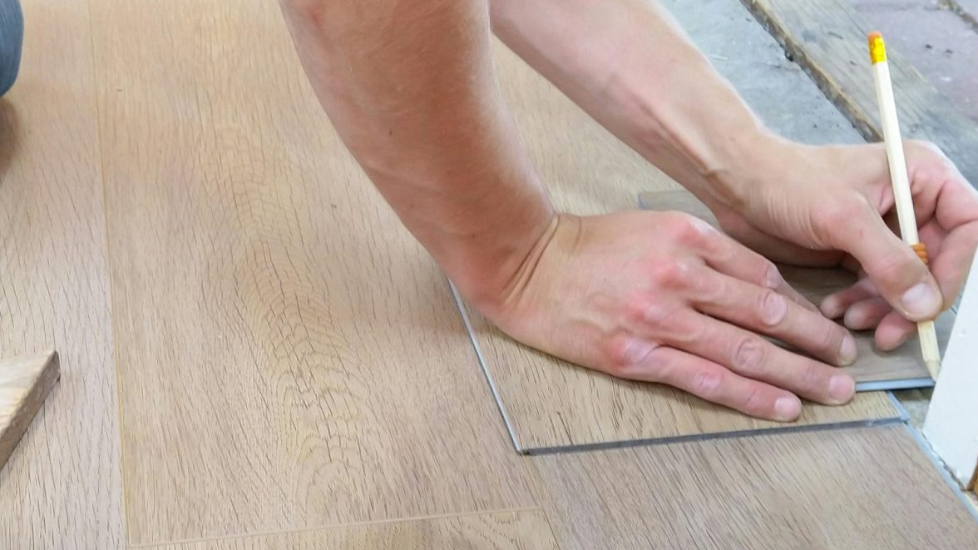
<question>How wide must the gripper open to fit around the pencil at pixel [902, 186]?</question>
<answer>roughly 0.006 m</answer>
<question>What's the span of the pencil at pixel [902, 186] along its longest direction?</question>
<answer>roughly 0.161 m</answer>
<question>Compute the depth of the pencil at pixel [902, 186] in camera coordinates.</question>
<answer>roughly 0.928 m</answer>
